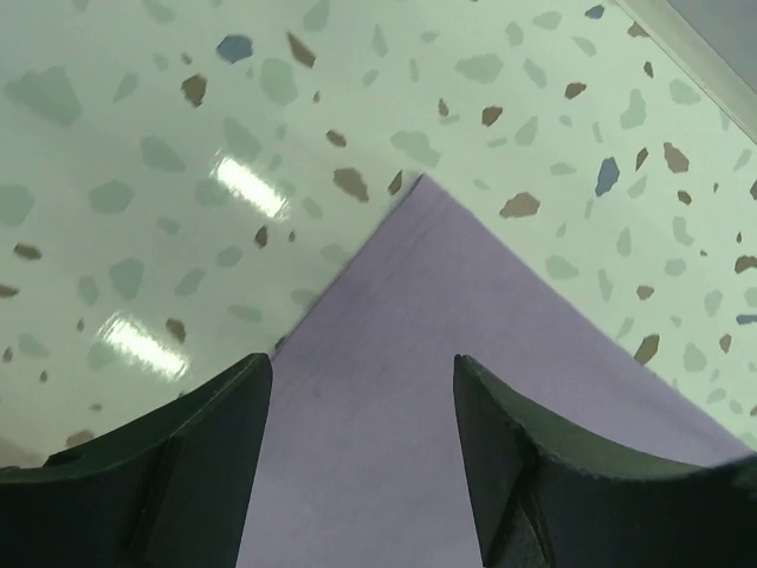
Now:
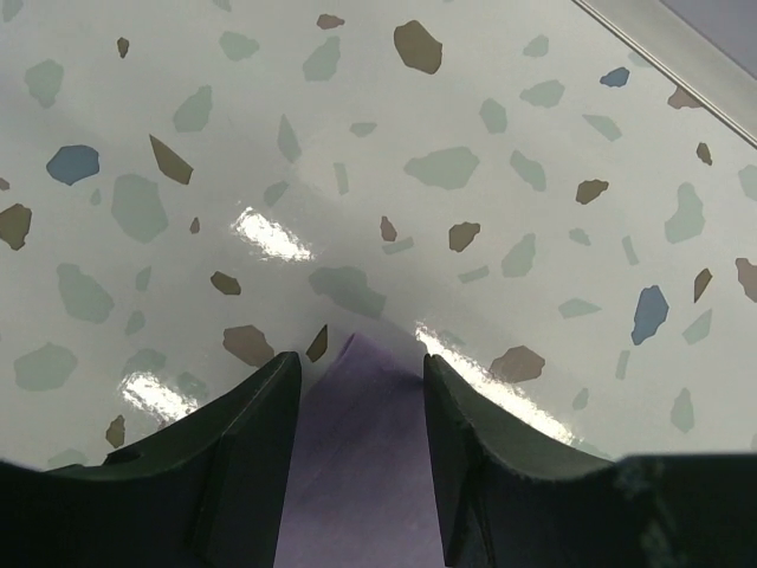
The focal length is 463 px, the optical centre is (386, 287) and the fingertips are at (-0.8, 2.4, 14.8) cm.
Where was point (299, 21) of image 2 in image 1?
out of view
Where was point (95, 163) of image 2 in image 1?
[249, 49]
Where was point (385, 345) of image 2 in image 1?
[441, 183]
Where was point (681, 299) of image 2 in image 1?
[628, 168]
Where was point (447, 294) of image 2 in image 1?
[480, 154]
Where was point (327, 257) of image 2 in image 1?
[403, 124]
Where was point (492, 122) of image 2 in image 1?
[513, 38]
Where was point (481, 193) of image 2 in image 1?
[504, 87]
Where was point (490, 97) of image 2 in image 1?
[513, 21]
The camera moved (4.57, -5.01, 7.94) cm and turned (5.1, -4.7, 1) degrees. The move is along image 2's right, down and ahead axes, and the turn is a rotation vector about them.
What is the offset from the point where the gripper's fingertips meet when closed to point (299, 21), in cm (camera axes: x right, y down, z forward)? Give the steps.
Same point in image 1: out of view, so can't triangulate
Depth by eye ≈ 15.0 cm
Right of the camera = (x - centre x) × depth / focal length = (299 - 386) × 15.0 / 463 = -2.8 cm
Down from the camera = (y - centre y) × depth / focal length = (21 - 287) × 15.0 / 463 = -8.6 cm
Offset = (right, down, depth) - fingertips = (-2.8, -8.6, 15.0) - (-0.8, 2.4, 14.8) = (-2.0, -11.0, 0.2) cm
Would closing now pinch that exact spot? no
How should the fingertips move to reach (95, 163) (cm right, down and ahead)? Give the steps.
Same point in image 1: (249, 49)
Lens distortion: small
With the camera's turn undone = (249, 49) rotated by (-5.1, 4.7, -1) degrees = (290, 105)
Shift in x = 290 - 95 = 195 px
Pixels from centre = 290 - 386 = -96 px
Depth = (focal length × move right - pixels from centre × move ahead) / shift = (463 × 4.57 - (-96) × 7.94) / 195 = (2115.91 - (-762.24)) / 195 = 2878.15 / 195 = 14.8 cm
Right of the camera = (x - centre x) × depth / focal length = (95 - 386) × 14.8 / 463 = -9.3 cm
Down from the camera = (y - centre y) × depth / focal length = (163 - 287) × 14.8 / 463 = -4.0 cm
Offset = (right, down, depth) - fingertips = (-9.3, -4.0, 14.8) - (-0.8, 2.4, 14.8) = (-8.5, -6.4, 0.0) cm
Would closing now pinch that exact spot? no
